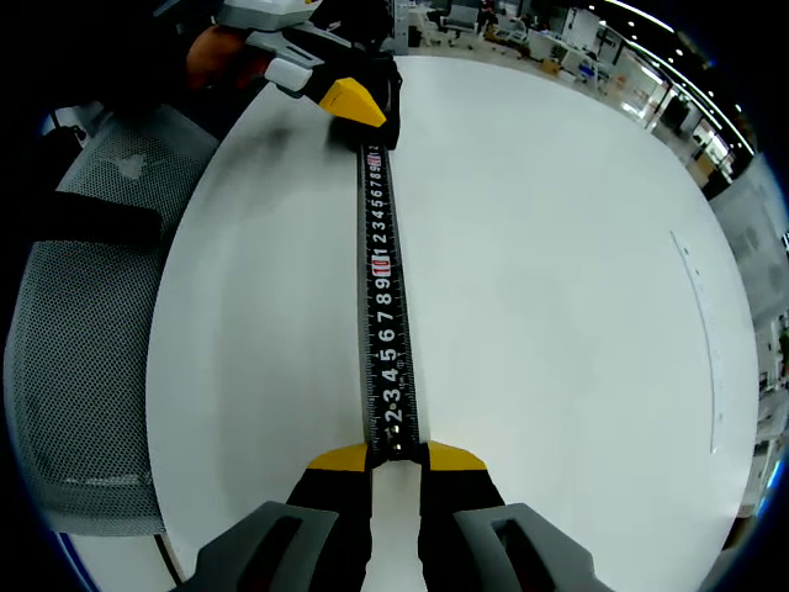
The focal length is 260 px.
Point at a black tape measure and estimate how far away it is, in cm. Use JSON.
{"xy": [387, 364], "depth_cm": 11.9}
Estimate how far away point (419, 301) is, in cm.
15.1
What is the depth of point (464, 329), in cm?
14.7
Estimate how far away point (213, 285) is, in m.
0.15
